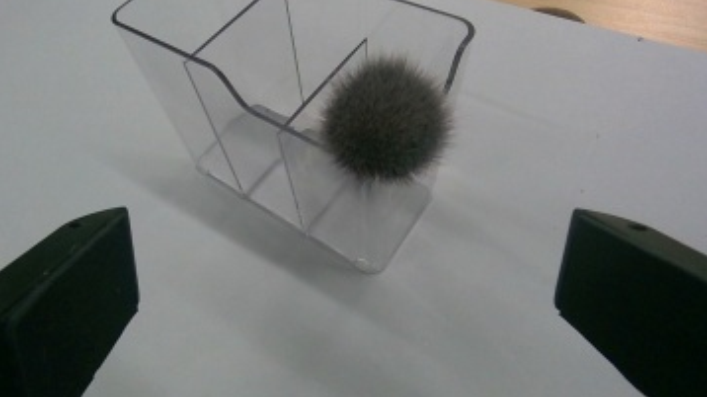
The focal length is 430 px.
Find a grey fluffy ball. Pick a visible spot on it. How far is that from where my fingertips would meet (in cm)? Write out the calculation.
Where the fingertips would meet: at (337, 236), depth ≈ 11.2 cm
Grey fluffy ball: at (388, 117), depth ≈ 8.7 cm
Forward = object depth − fingertip depth = 8.7 − 11.2 = -2.5 cm
Right of the fingertips ≈ 0.8 cm
Down from the fingertips ≈ -2.6 cm
Total distance = √(forward² + right² + down²) = √((-2.5)² + 0.8² + (-2.6)²) = 3.7 cm
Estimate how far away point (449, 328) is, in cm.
18.9
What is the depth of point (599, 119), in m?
0.24
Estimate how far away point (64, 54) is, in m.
0.33
